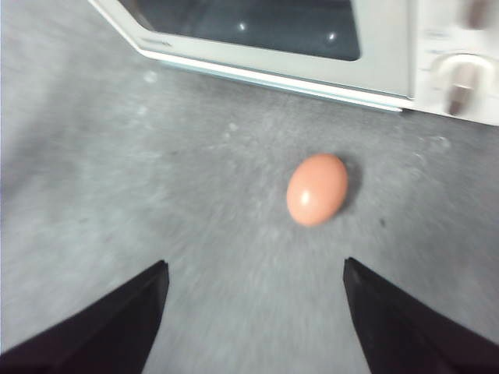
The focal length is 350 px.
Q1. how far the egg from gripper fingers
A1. 15.1 centimeters.

